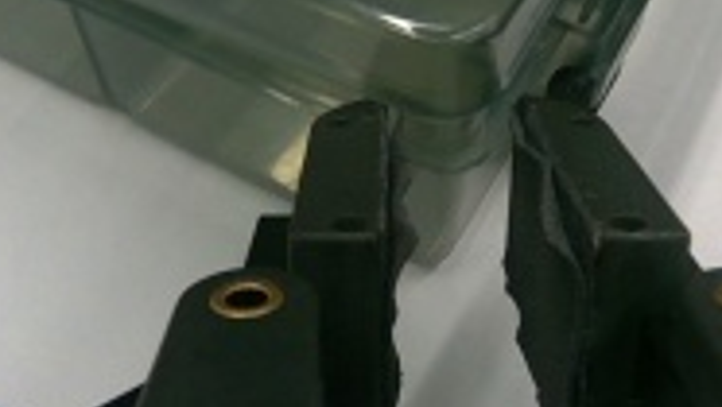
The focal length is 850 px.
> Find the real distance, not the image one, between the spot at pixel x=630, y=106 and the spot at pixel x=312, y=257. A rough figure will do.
Roughly 4 inches.
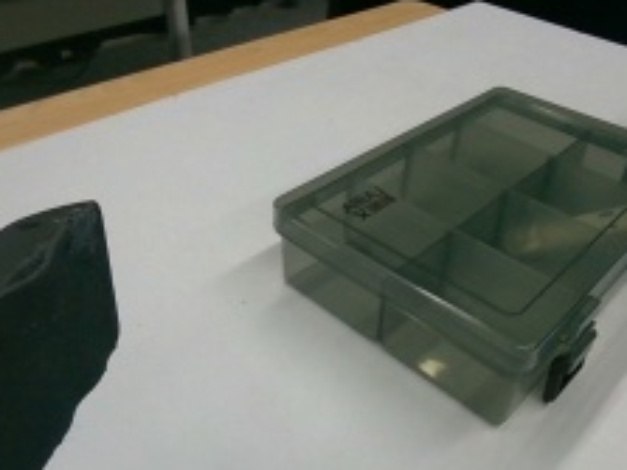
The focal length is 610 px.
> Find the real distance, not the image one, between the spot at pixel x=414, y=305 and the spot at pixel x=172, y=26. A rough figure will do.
Roughly 70 inches.
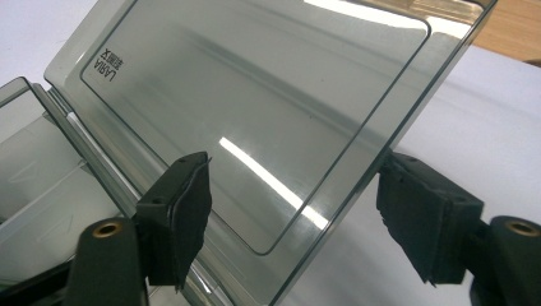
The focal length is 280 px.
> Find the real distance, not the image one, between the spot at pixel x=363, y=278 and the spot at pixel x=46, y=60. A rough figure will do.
Roughly 12 inches.
